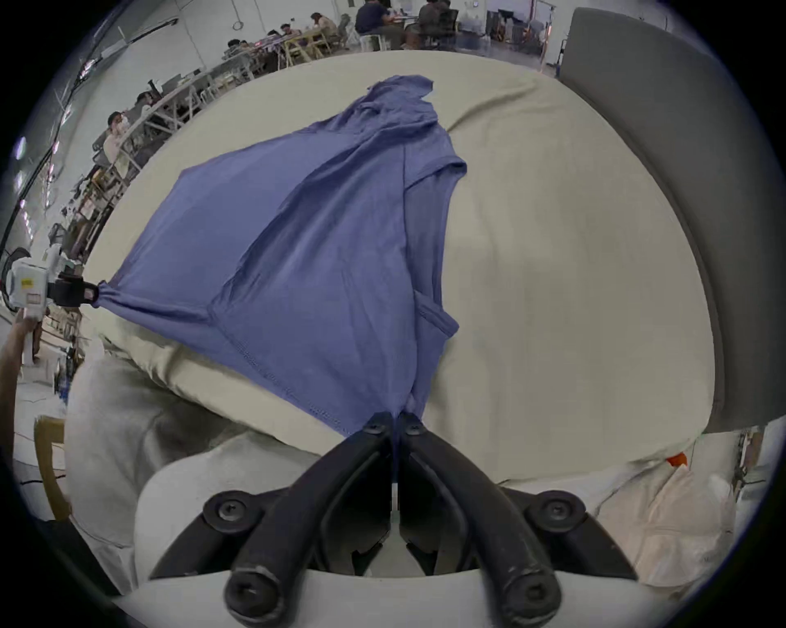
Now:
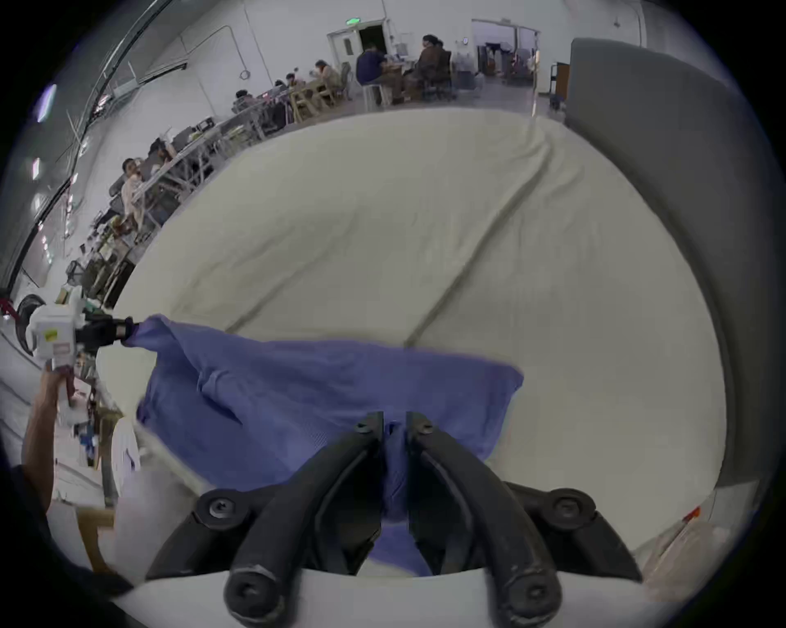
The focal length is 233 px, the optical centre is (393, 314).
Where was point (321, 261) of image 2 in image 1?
[300, 138]
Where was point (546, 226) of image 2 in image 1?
[514, 124]
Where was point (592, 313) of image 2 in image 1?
[557, 183]
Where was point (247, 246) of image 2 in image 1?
[232, 144]
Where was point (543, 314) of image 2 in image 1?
[505, 170]
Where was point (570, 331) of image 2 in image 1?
[534, 188]
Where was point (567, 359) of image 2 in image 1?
[531, 205]
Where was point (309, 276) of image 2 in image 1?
[287, 148]
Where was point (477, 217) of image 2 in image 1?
[448, 110]
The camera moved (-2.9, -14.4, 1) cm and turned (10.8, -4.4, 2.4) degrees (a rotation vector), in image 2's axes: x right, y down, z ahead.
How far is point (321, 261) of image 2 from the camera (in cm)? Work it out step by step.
Match in image 1: (300, 138)
Lens distortion: too large to triangulate
Estimated depth ≈ 34.7 cm
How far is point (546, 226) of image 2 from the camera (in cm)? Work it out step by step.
Match in image 1: (514, 124)
Lens distortion: too large to triangulate
Estimated depth ≈ 31.7 cm
